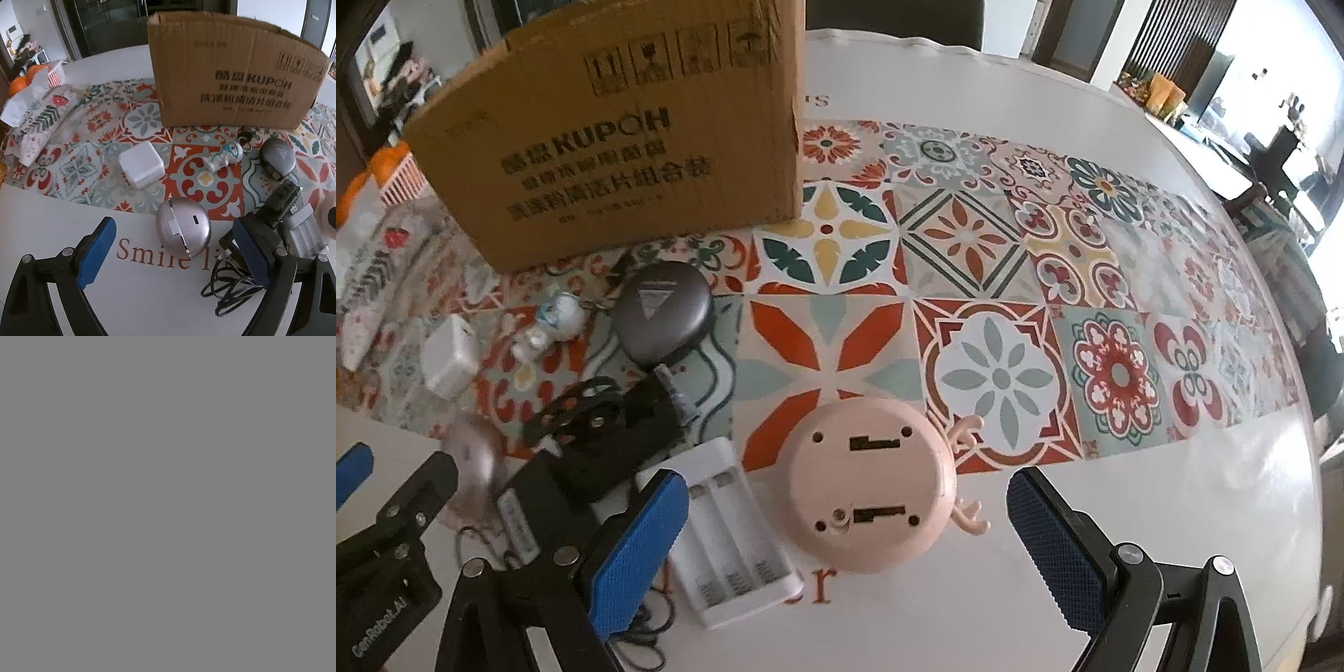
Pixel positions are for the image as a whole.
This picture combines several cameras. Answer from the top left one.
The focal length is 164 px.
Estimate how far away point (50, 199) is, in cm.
19.6
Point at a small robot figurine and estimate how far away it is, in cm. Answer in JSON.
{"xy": [225, 157], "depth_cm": 18.2}
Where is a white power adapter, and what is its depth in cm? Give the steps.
Location: (141, 165)
Endpoints: (132, 147), (152, 183)
Apparent size = sqrt((152 - 132)^2 + (183 - 147)^2) = 41 px
True size ≈ 4.8 cm
Distance = focal length * true size / apparent size = 164 * 4.8 / 41 = 19.2 cm
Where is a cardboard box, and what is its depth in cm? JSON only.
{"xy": [232, 73], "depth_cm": 14.9}
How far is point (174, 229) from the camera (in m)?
0.14
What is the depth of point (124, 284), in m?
0.14
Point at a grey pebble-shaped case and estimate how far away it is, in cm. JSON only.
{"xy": [277, 158], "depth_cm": 17.2}
